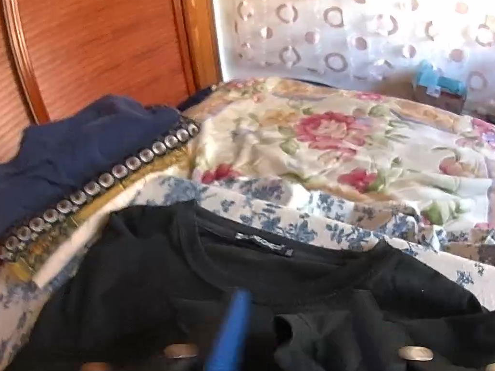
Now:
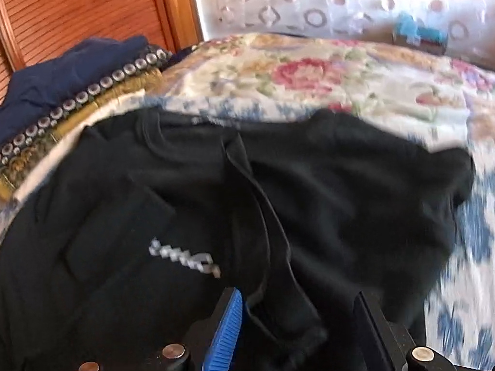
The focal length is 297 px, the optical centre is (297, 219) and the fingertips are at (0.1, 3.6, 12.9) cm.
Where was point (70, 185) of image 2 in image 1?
[103, 296]
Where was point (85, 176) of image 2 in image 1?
[120, 290]
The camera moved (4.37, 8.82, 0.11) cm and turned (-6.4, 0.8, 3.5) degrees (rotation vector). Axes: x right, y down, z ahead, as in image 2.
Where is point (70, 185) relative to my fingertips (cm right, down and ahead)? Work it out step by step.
Same point in image 1: (103, 296)
Lens distortion: too large to triangulate
Estimated depth ~ 22.0 cm
Right of the camera ~ -21.6 cm
Down from the camera ~ -3.2 cm
From the fingertips = (right, down, depth) - fingertips = (-21.6, -3.2, 22.0) - (0.1, 3.6, 12.9) = (-21.7, -6.8, 9.1) cm
If I closed now, would that point be between the fingertips? no
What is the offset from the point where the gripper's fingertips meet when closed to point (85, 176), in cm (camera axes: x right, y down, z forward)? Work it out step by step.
Same point in image 1: (120, 290)
Lens distortion: too large to triangulate
Estimated depth ~ 22.6 cm
Right of the camera ~ -20.0 cm
Down from the camera ~ -4.1 cm
From the fingertips = (right, down, depth) - fingertips = (-20.0, -4.1, 22.6) - (0.1, 3.6, 12.9) = (-20.1, -7.7, 9.7) cm
If I closed now, would that point be between the fingertips? no
